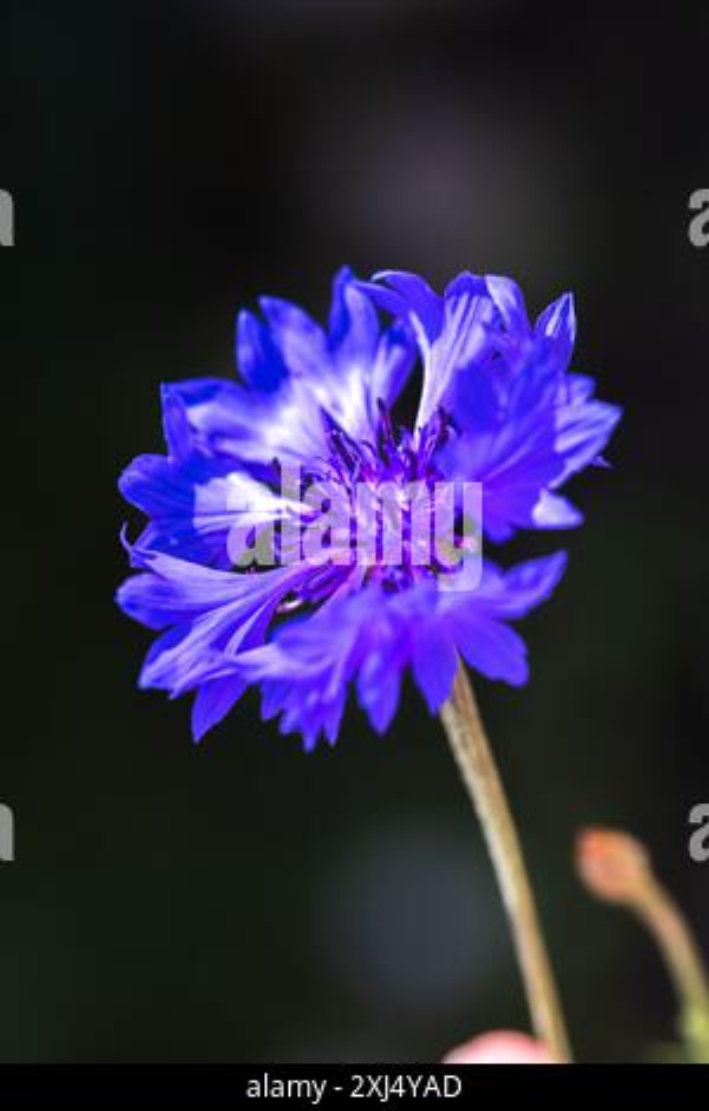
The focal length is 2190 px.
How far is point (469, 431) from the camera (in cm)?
15.4
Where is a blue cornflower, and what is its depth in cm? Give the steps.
Position in the image: (346, 483)
Opposite edges: (147, 686), (568, 308)
Span in pixels = sqrt((568 - 147)**2 + (686 - 308)**2) = 566 px
Real span ~ 4.3 cm
Depth = focal length * real span / span in pixels = 2190 * 4.3 / 566 = 16.6 cm
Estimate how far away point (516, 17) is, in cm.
25.7
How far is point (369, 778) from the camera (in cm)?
25.1
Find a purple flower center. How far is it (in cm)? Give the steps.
Position in the image: (379, 509)
Opposite edges: (277, 537), (462, 490)
Span in pixels = sqrt((462 - 277)**2 + (537 - 490)**2) = 191 px
Real span ~ 1.5 cm
Depth = focal length * real span / span in pixels = 2190 * 1.5 / 191 = 17.2 cm
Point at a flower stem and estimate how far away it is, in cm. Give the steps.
Position in the image: (504, 859)
Opposite edges: (462, 665), (561, 1057)
Span in pixels = sqrt((561 - 462)**2 + (1057 - 665)**2) = 404 px
Real span ~ 3.0 cm
Depth = focal length * real span / span in pixels = 2190 * 3.0 / 404 = 16.3 cm
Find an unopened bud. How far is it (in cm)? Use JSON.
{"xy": [613, 866], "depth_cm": 19.5}
